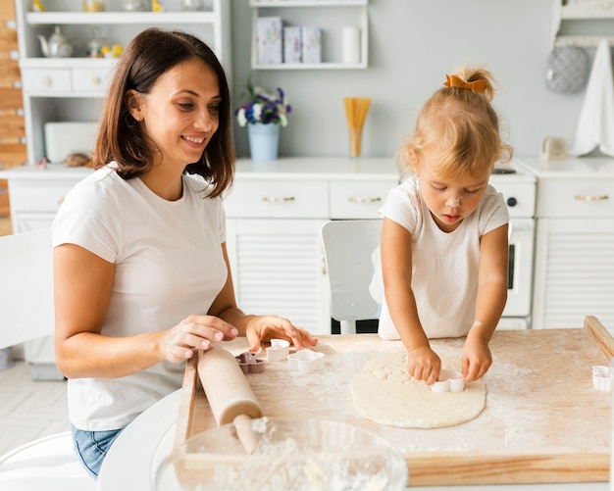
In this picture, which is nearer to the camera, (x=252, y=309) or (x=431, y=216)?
(x=431, y=216)

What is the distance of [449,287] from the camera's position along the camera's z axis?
148cm

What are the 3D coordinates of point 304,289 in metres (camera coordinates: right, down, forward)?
(-0.01, 0.19, 2.95)

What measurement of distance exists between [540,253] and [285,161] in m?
1.21

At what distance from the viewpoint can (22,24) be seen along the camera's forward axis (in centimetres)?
300

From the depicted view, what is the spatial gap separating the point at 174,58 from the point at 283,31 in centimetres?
206

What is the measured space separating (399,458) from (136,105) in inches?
34.7

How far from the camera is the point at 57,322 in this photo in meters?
1.22

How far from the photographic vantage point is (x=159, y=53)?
1.29m

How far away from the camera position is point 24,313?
5.00 feet

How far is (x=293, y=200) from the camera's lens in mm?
2846

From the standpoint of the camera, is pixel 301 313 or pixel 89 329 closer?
pixel 89 329

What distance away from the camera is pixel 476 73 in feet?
4.74

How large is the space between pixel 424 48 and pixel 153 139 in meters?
2.25

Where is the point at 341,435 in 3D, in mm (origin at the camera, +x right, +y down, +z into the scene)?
(41, 223, 808)

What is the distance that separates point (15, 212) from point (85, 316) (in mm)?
1883

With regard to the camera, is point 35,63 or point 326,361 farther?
point 35,63

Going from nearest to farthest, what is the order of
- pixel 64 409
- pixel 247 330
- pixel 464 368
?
1. pixel 464 368
2. pixel 247 330
3. pixel 64 409

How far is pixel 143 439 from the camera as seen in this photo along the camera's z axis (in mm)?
1015

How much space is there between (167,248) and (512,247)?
1881 millimetres

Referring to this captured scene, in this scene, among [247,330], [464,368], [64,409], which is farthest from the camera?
[64,409]

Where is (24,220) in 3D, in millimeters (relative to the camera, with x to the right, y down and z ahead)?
(-1183, -107, 2883)

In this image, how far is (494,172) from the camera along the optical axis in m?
2.80
